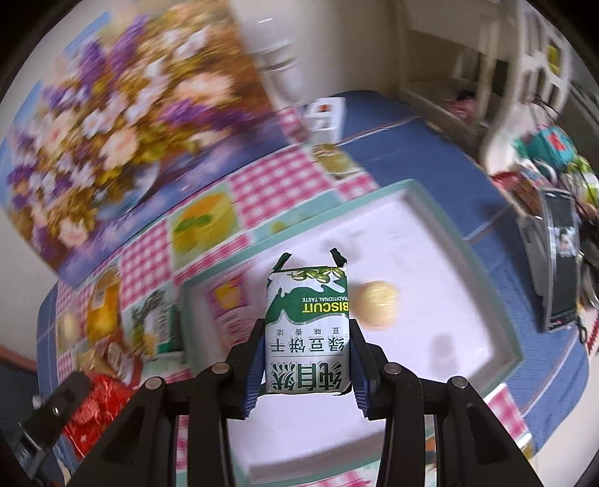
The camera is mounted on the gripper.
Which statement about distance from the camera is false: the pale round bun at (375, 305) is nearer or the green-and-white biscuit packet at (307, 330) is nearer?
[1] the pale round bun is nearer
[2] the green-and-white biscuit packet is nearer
[1] the pale round bun is nearer
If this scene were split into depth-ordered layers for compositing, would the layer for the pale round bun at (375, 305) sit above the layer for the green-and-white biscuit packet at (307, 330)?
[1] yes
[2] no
[2] no
